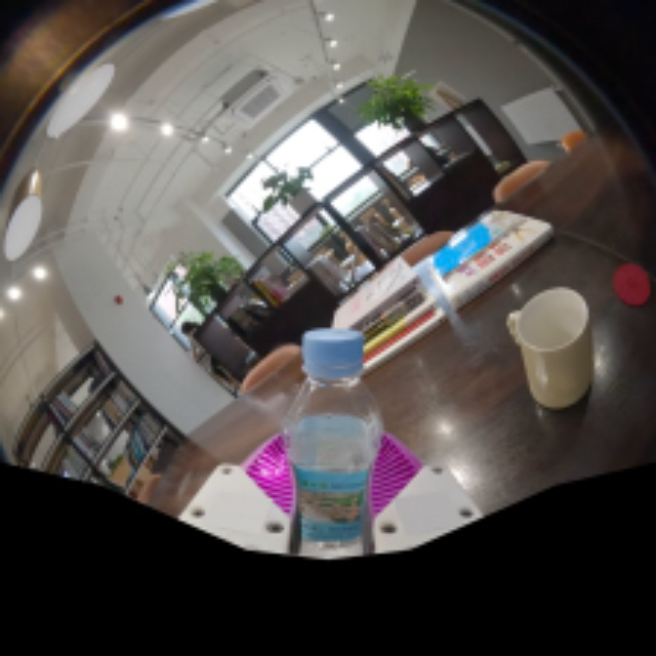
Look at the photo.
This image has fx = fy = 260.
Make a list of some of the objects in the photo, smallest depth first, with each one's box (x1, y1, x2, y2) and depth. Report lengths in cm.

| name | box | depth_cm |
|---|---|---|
| orange chair | [401, 231, 454, 266] | 76.0 |
| orange chair | [240, 346, 302, 392] | 103.7 |
| orange chair | [138, 474, 161, 504] | 111.2 |
| green potted plant | [264, 167, 313, 211] | 164.8 |
| green potted plant | [167, 252, 243, 313] | 174.8 |

